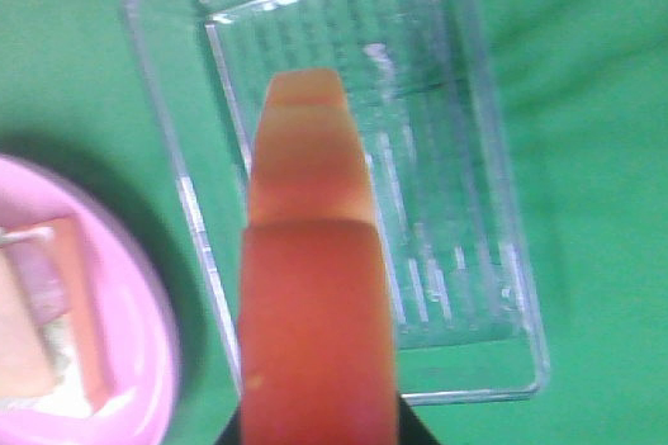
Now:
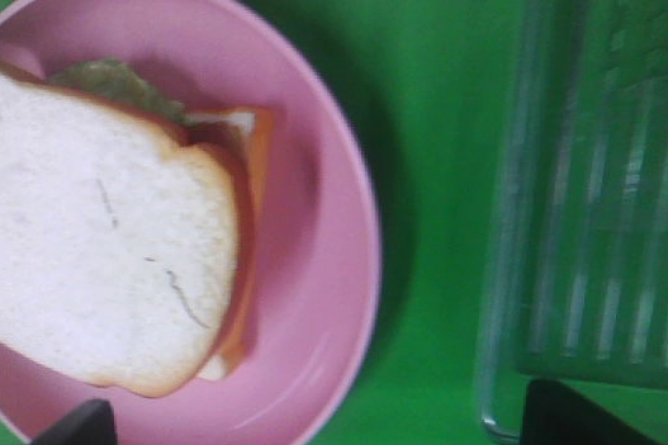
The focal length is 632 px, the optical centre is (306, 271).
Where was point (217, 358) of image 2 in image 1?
[80, 401]
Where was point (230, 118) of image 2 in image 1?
[35, 232]
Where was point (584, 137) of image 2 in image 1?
hidden
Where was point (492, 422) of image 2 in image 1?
hidden
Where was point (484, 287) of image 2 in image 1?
hidden
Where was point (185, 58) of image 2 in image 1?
[4, 191]
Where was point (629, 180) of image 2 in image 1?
hidden
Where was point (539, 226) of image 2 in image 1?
hidden
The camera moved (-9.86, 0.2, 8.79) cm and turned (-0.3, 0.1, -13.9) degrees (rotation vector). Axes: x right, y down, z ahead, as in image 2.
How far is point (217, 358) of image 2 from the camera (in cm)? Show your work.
In image 1: (80, 401)
Lens distortion: small
Without the rotation = (80, 401) rotated by (0.3, -0.1, 13.9) degrees = (55, 339)
Parallax in x = 55 − 217 = -162 px
Pixels from centre = 55 − 306 = -251 px
Depth = (focal length × move right − pixels from centre × move ahead) ÷ parallax = (632 × (-9.86) − (-251) × 8.79) ÷ (-162) = (-6231.52 − (-2206.29)) ÷ (-162) = -4025.23 ÷ (-162) = 24.8 cm
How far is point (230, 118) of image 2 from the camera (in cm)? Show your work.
In image 1: (35, 232)
Lens distortion: small
Without the rotation = (35, 232) rotated by (0.3, -0.1, 13.9) degrees = (51, 164)
Parallax in x = 51 − 230 = -179 px
Pixels from centre = 51 − 306 = -255 px
Depth = (focal length × move right − pixels from centre × move ahead) ÷ parallax = (632 × (-9.86) − (-255) × 8.79) ÷ (-179) = (-6231.52 − (-2241.45)) ÷ (-179) = -3990.07 ÷ (-179) = 22.3 cm
